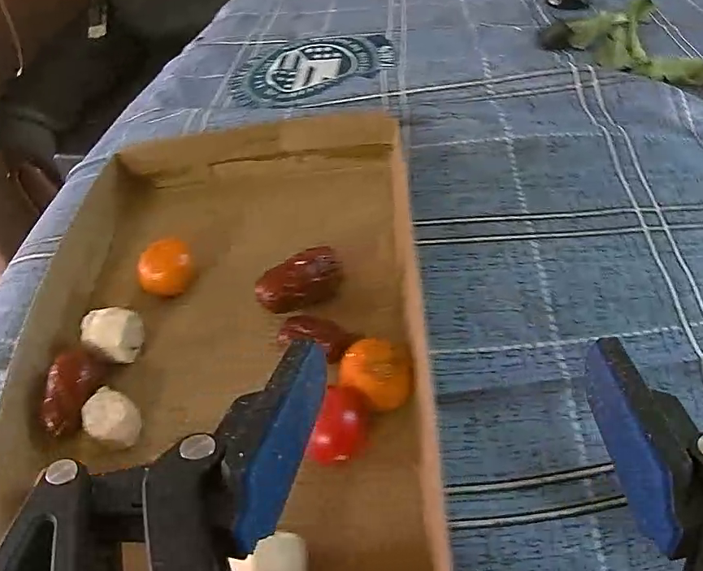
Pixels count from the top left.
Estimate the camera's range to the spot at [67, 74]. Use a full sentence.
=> The estimated depth of the spot at [67, 74] from the camera is 1191 millimeters.
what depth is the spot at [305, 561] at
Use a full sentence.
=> Along the camera's viewing axis, the spot at [305, 561] is 166 millimeters out.
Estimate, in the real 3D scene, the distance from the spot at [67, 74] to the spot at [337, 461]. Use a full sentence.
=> The real-world distance between the spot at [67, 74] and the spot at [337, 461] is approximately 1453 millimeters.
